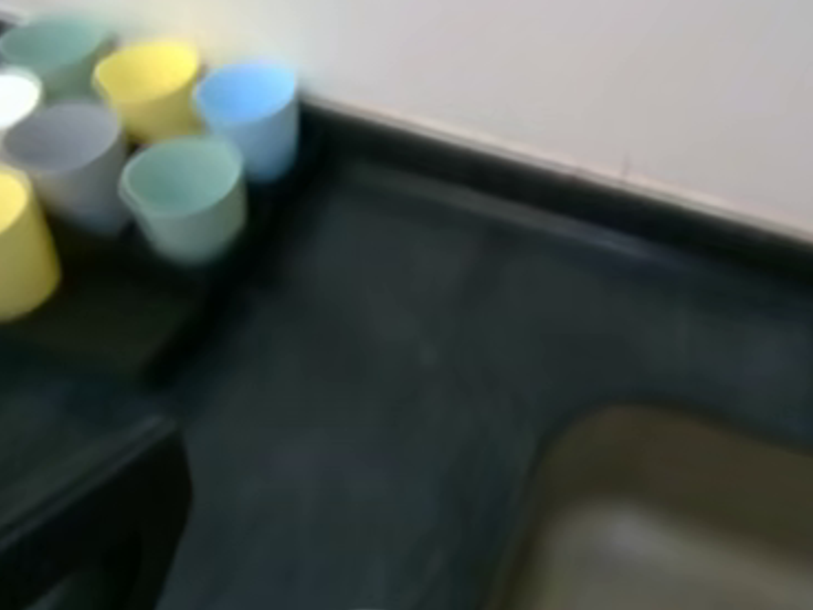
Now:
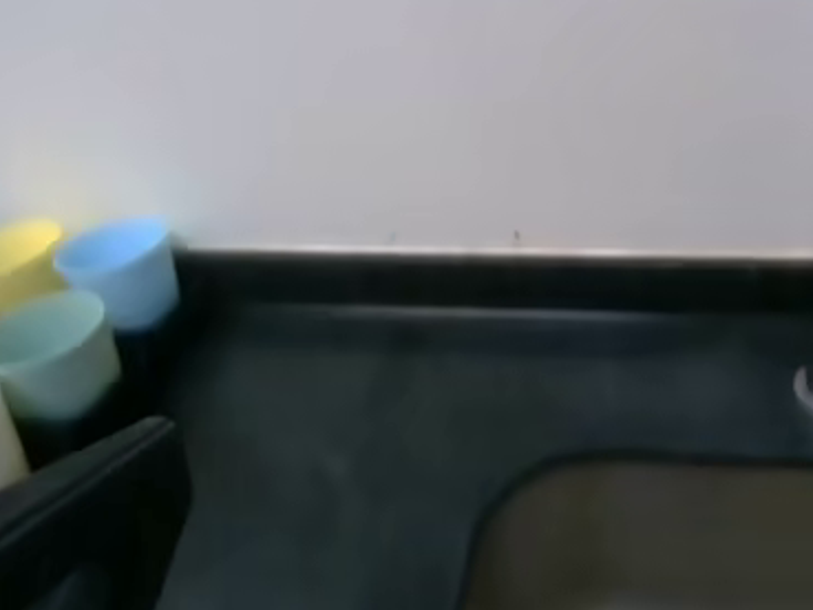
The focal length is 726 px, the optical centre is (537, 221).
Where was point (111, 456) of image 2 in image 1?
on the gripper
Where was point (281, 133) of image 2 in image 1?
[424, 20]
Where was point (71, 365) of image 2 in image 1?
[210, 218]
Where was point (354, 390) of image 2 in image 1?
[449, 279]
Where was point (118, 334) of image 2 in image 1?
[250, 189]
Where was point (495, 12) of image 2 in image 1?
out of view
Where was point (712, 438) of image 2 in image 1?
[763, 412]
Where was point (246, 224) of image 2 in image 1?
[370, 91]
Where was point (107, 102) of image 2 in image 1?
out of view
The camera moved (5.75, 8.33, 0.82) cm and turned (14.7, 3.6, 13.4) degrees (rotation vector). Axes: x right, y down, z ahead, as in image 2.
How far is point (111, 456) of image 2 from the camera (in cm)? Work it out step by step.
Match in image 1: it moves with the camera, so can't triangulate
Depth by eye ≈ 8.4 cm
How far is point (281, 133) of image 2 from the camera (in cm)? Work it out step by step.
Match in image 1: (424, 20)
Lens distortion: small
Without the rotation = (424, 20) rotated by (-14.7, -3.6, -13.4) degrees = (360, 244)
Parallax in y = 244 - 133 = 111 px
Pixels from centre = 244 - 221 = 23 px
Depth = (focal length * move down - pixels from centre * move ahead) / parallax = (726 * 8.33 - 23 * 0.82) / 111 = (6047.58 - 18.86) / 111 = 6028.72 / 111 = 54.3 cm
